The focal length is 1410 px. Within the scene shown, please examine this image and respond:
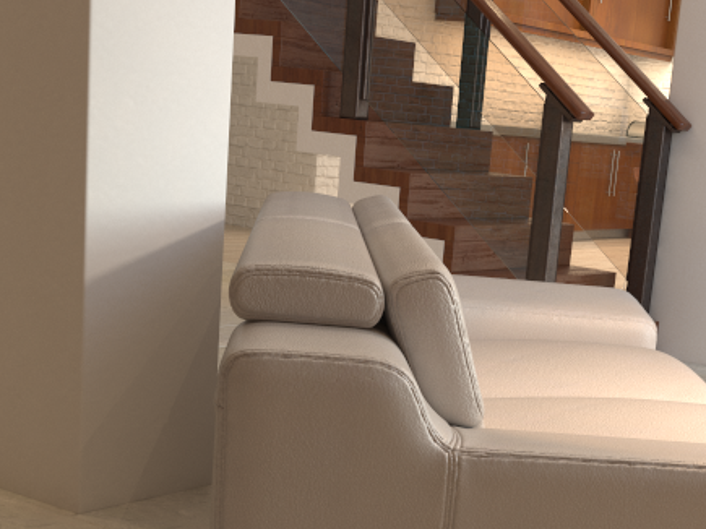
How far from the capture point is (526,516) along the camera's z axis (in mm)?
2030

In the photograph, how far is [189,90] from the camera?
347cm

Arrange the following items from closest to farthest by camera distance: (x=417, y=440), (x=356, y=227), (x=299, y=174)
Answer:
(x=417, y=440) < (x=356, y=227) < (x=299, y=174)

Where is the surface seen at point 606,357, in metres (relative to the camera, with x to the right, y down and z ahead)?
(0.63, 0.23, 3.50)

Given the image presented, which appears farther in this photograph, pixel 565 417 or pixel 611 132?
pixel 611 132

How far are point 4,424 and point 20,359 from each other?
0.58ft

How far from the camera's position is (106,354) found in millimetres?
3351

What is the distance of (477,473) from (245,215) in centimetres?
909

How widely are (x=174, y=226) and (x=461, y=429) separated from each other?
4.63ft

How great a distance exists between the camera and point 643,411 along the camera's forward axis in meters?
2.86

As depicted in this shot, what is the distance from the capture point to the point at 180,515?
339 cm

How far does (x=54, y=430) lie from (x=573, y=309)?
149 centimetres

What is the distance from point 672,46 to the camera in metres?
13.8

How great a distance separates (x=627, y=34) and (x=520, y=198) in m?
7.76

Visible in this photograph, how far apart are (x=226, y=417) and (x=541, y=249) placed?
12.5ft

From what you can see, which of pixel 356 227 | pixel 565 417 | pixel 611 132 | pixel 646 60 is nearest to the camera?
pixel 565 417

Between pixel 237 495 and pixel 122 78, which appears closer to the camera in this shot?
pixel 237 495

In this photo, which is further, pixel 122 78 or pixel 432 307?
pixel 122 78

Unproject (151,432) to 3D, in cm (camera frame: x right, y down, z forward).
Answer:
(-49, 41, 349)

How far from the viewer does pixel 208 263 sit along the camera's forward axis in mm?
3585

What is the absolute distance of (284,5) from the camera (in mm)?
6845

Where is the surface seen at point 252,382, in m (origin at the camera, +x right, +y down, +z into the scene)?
(-0.14, 0.17, 2.00)

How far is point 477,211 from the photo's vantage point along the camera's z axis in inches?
233
